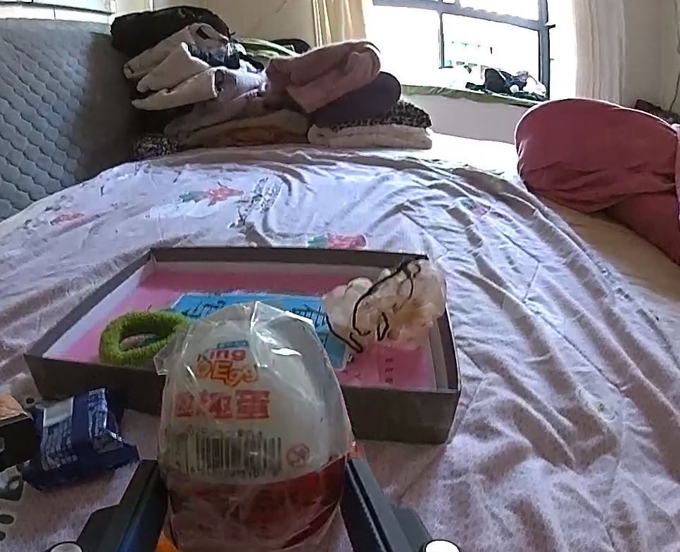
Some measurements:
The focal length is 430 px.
i need the depth for the wrapped toy egg at [253, 408]
[1] 0.16 meters [2] 0.09 meters
Answer: 2
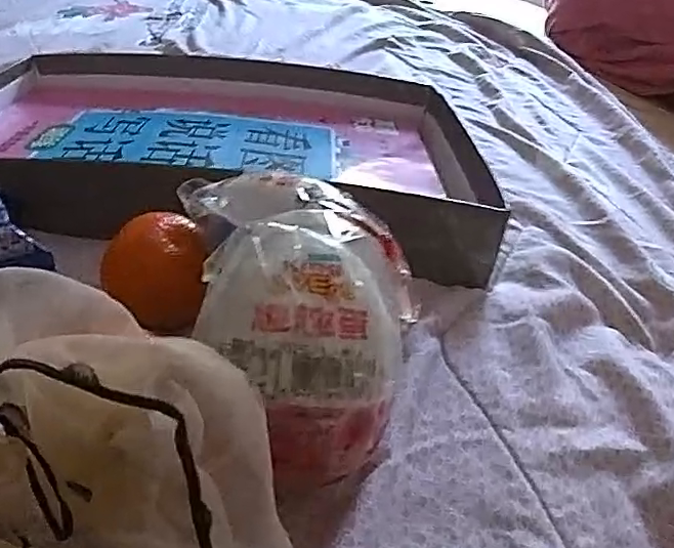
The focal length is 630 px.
i need the depth for the cream scrunchie at [60, 501]
[1] 0.05 meters [2] 0.02 meters [3] 0.10 meters [4] 0.01 meters
Answer: 3
